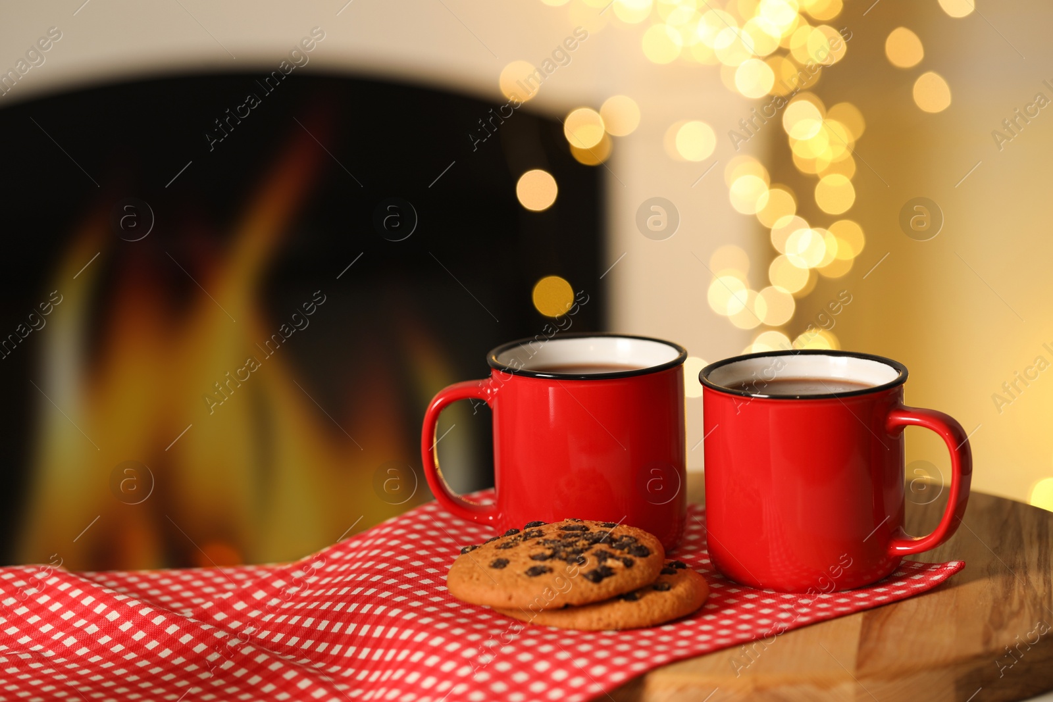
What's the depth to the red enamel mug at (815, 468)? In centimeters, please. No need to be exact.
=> Around 57 centimeters
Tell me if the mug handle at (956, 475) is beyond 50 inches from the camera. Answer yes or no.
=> No
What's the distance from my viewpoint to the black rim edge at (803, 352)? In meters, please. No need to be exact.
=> Around 0.62 meters
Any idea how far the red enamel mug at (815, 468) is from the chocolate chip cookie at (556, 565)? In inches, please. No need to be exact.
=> Around 4 inches
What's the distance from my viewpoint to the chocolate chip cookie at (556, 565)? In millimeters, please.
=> Around 547 millimeters
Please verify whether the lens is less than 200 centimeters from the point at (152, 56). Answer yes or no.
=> Yes
